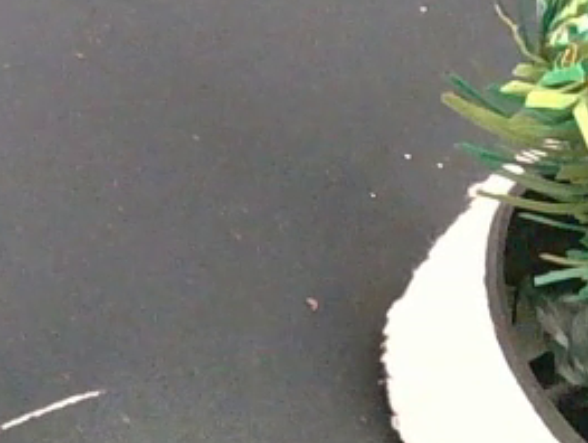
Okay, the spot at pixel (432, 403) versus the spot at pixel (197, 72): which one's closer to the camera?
The spot at pixel (432, 403) is the nearer one.
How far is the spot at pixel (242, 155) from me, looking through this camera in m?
Estimated at 0.280 metres.
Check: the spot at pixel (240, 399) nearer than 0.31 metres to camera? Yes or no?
Yes
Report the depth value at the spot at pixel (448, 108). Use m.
Roughly 0.322 metres.
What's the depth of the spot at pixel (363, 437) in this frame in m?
Depth: 0.251 metres.
